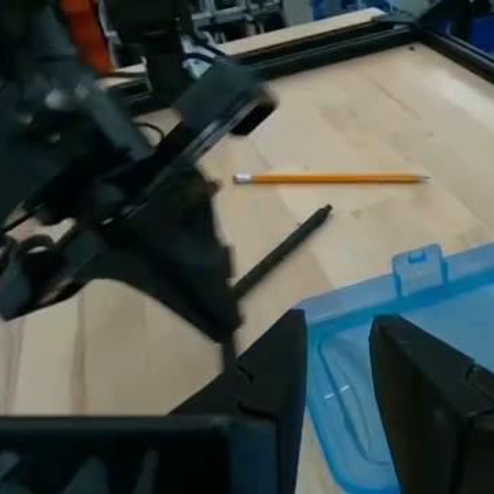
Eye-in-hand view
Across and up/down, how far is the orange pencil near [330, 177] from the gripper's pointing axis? right 2.4 cm; down 3.2 cm
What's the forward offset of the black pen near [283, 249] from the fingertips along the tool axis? 24.6 cm
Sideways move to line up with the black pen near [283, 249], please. left 1.9 cm
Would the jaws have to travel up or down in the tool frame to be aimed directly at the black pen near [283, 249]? down
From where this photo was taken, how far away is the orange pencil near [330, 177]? 42.8 cm
